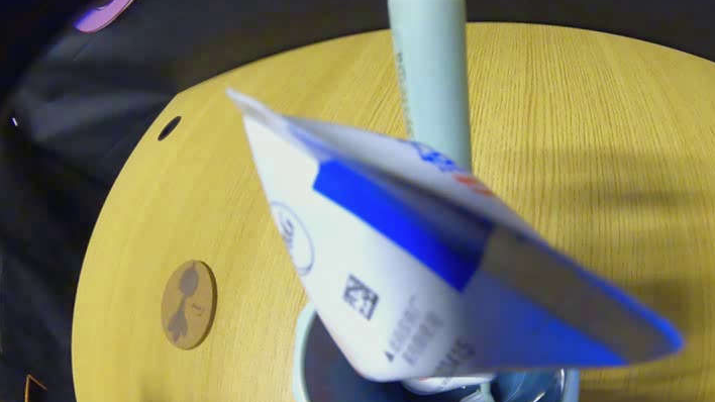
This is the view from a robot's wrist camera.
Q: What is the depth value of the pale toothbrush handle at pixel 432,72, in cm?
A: 6.2 cm
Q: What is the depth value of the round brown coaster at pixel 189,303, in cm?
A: 24.7 cm
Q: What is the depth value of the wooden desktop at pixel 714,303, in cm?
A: 9.0 cm
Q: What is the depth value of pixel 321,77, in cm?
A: 34.8 cm
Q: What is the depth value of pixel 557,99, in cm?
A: 21.3 cm
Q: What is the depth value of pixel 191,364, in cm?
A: 22.1 cm
